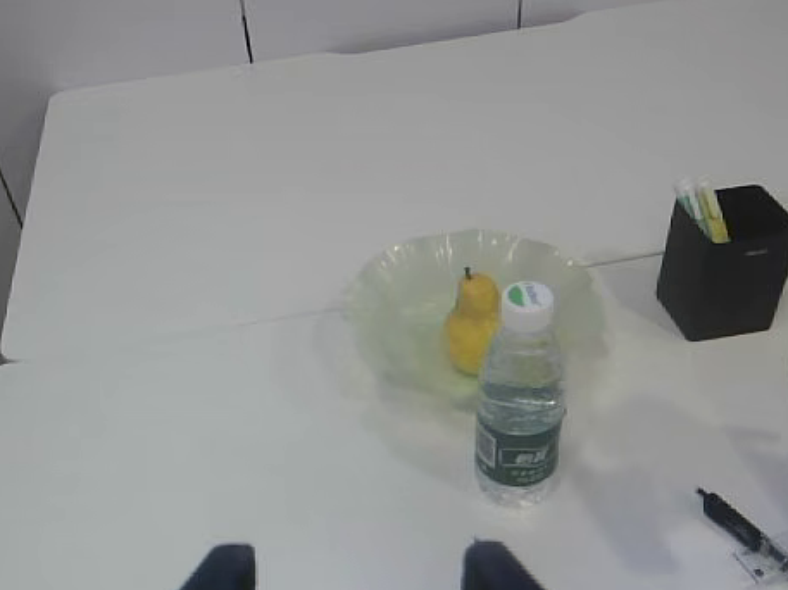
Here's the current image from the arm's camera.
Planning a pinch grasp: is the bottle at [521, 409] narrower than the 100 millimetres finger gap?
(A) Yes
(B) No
A
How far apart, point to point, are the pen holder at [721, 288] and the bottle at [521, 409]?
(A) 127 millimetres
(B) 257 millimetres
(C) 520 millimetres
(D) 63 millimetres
B
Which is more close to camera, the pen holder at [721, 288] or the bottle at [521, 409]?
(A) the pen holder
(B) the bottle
B
